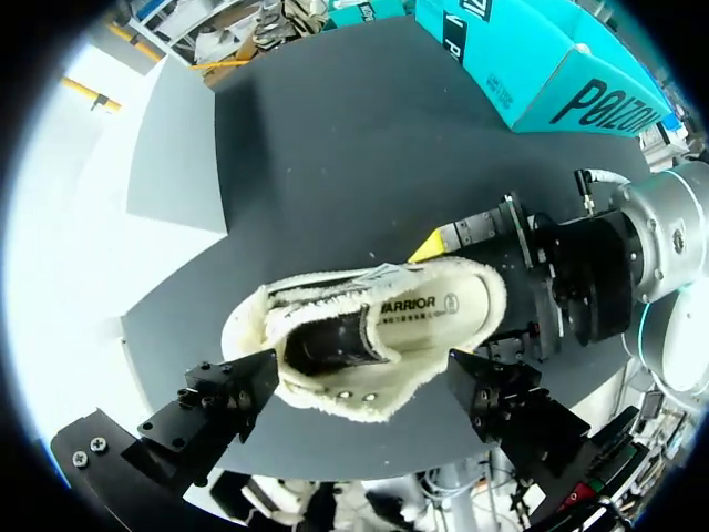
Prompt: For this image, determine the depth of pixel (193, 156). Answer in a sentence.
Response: From the lens, pixel (193, 156) is about 0.195 m away.

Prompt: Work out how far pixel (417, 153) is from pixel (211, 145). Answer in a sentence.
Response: The distance of pixel (417, 153) from pixel (211, 145) is about 0.268 m.

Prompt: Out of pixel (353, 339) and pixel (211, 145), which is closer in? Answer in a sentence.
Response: Between pixel (353, 339) and pixel (211, 145), the one more in the foreground is pixel (353, 339).

